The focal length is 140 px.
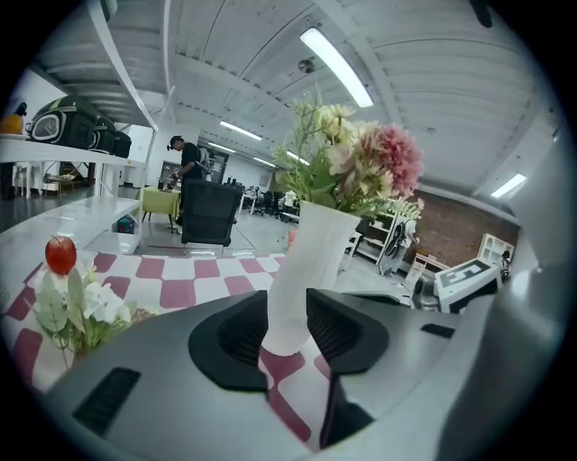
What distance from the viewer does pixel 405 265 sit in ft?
10.259

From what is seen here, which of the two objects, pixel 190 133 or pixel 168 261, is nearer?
pixel 168 261

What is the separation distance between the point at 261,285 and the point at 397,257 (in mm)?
4064

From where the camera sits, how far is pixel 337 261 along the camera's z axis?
6.25 inches

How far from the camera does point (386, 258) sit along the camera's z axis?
3.174m

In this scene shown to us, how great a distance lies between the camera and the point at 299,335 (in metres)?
0.163

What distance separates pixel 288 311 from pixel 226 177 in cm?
569.3

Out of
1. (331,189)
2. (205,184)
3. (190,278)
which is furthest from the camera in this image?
(205,184)

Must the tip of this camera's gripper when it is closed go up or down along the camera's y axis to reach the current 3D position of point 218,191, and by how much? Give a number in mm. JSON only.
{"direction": "up", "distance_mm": 338}

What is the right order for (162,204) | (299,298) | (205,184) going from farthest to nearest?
(162,204)
(205,184)
(299,298)

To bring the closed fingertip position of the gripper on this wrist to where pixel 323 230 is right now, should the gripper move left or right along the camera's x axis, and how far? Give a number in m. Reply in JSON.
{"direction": "right", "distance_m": 0.033}

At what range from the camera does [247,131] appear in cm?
307.4

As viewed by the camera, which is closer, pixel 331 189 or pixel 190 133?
pixel 331 189

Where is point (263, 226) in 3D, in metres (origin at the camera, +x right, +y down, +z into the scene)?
(-0.669, 0.029, 3.984)

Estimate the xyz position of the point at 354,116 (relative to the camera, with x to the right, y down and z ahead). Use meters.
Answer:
(1.270, -2.027, 1.965)

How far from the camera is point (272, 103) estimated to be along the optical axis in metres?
2.124

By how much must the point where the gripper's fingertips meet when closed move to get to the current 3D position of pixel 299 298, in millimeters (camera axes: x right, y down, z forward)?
(9, 37, 46)

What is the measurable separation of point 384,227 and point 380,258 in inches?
37.23

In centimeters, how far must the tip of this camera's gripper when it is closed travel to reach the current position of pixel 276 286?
7.3

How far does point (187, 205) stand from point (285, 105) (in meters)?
2.676

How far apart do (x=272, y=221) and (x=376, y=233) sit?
351.8 centimetres

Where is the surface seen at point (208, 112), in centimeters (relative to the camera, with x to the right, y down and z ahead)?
(-213.3, -310.4, 279.3)

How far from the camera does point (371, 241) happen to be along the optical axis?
3698mm

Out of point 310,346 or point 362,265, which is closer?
point 310,346

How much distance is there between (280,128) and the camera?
3244 mm

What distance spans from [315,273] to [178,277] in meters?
0.314

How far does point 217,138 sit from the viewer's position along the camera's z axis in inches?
170.78
